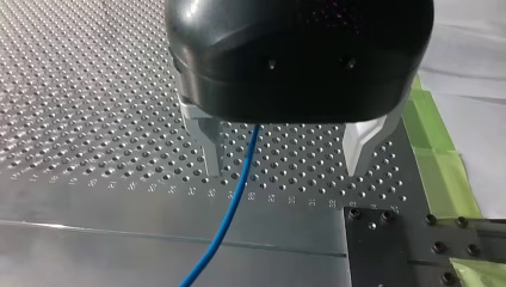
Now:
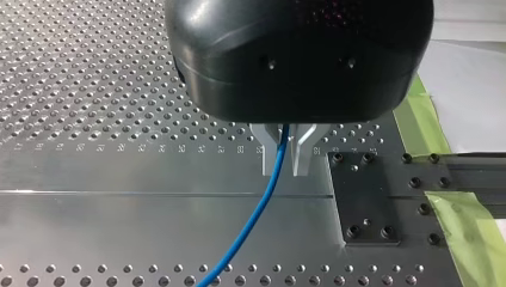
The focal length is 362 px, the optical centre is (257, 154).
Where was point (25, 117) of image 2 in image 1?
[46, 150]
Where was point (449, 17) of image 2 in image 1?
[482, 74]
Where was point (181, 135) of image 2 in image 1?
[193, 178]
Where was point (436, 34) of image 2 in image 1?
[467, 91]
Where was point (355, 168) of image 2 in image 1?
[372, 226]
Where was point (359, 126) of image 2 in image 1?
[381, 181]
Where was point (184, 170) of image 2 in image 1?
[191, 214]
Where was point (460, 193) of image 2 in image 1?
[490, 263]
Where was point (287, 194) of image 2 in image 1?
[299, 249]
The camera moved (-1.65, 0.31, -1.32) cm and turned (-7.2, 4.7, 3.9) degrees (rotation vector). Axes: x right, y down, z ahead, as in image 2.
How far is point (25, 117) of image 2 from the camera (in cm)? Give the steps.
Same point in image 1: (46, 150)
Lens distortion: small
Corrected for the turn = (46, 150) rotated by (7.2, -4.7, -3.9) degrees = (1, 119)
Parallax in x = 1 − 25 = -24 px
Pixels from centre = 1 − 257 = -256 px
Depth = (focal length × move right − pixels from centre × move ahead) ÷ parallax = (362 × (-1.65) − (-256) × (-1.32)) ÷ (-24) = (-597.3 − 337.92) ÷ (-24) = -935.22 ÷ (-24) = 39.0 cm
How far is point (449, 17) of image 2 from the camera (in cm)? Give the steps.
Same point in image 1: (482, 74)
Lens distortion: small
Corrected for the turn = (482, 74) rotated by (7.2, -4.7, -3.9) degrees = (443, 15)
Parallax in x = 443 − 449 = -6 px, too small to triangulate
Depth ≈ 56.7 cm
